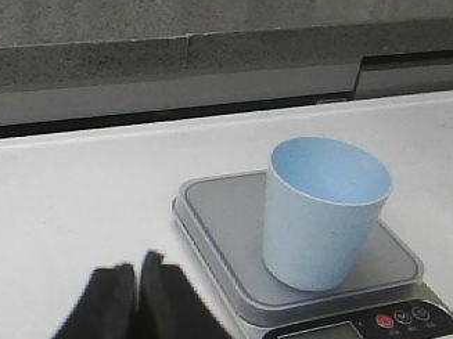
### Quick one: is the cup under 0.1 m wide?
yes

